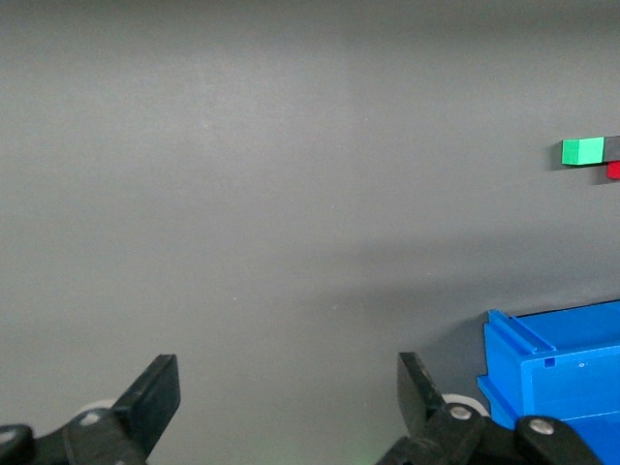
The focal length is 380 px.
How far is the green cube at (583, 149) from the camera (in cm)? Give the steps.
Real size ~ 3.5 cm
Endpoints: (583, 139), (583, 164)
Apparent size = 164 - 139 = 25 px
Distance = focal length * real size / apparent size = 380 * 3.5 / 25 = 53.2 cm
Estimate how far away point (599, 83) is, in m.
0.535
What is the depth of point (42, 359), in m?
0.616
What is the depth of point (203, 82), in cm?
53.1
